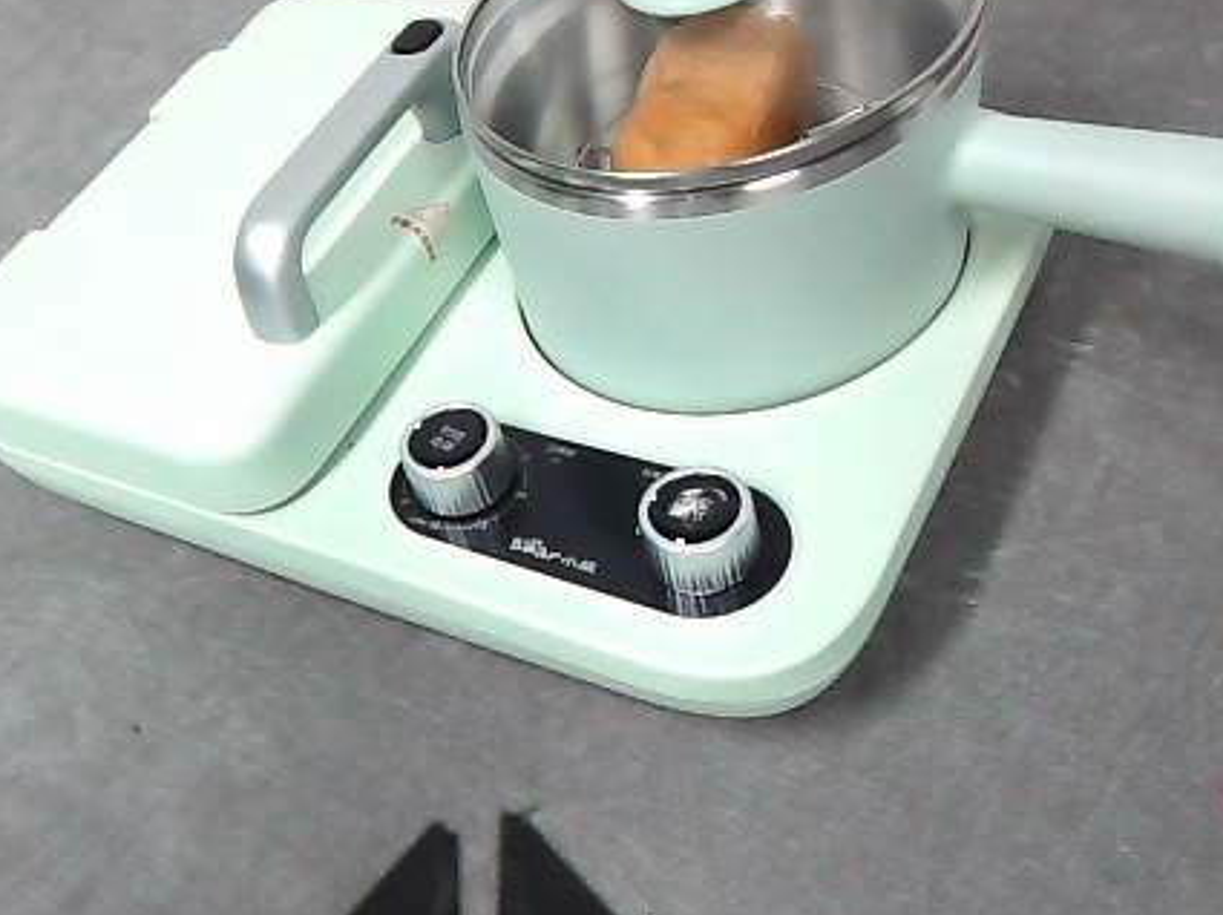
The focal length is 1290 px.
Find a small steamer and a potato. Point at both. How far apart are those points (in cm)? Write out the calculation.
Small steamer: at (723, 271), depth: about 36.5 cm
Potato: at (709, 102), depth: about 37.6 cm
Offset across the image: about 5.1 cm
Depth offset = 37.6 - 36.5 = 1.1 cm
Total distance = sqrt(offset across the image^2 + depth offset^2) = sqrt(5.1^2 + 1.1^2) = 5.2 cm
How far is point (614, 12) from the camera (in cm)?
41.1
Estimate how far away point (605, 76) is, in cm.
41.5
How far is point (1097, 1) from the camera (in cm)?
57.0
